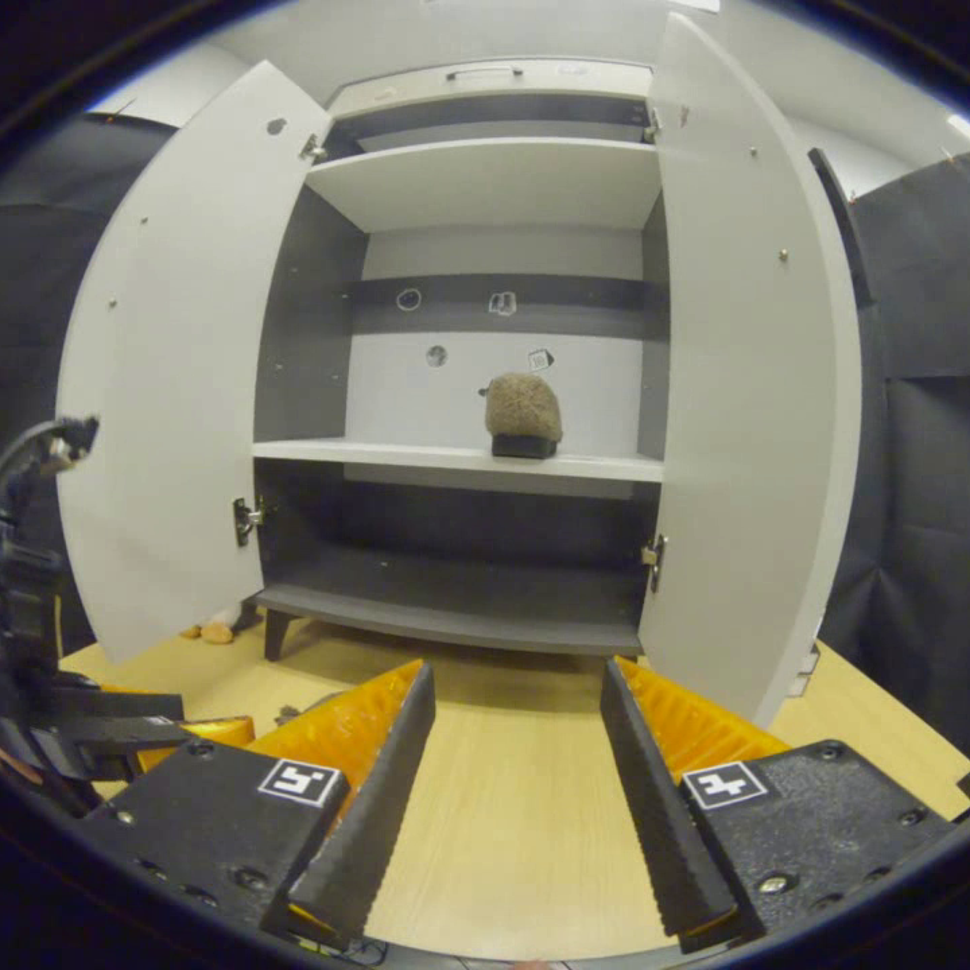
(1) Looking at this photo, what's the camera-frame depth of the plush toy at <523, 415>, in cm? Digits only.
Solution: 37.4
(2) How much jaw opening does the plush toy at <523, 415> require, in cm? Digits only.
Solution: 6.7
